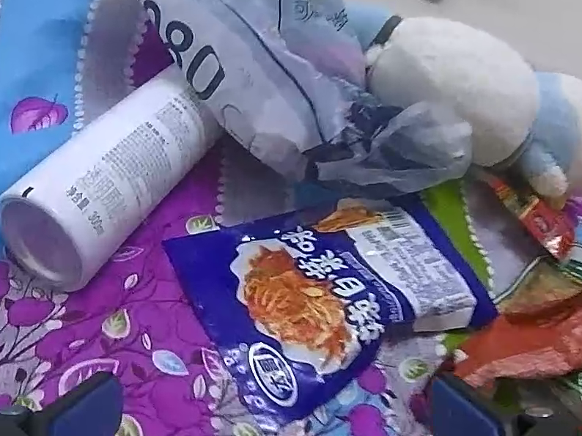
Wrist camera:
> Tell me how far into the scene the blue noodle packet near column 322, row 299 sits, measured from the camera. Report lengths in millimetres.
283
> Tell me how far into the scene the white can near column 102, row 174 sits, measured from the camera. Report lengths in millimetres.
248
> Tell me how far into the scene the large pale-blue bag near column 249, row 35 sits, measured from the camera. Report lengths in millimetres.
273
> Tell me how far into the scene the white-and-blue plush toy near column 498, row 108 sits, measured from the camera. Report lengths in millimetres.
360
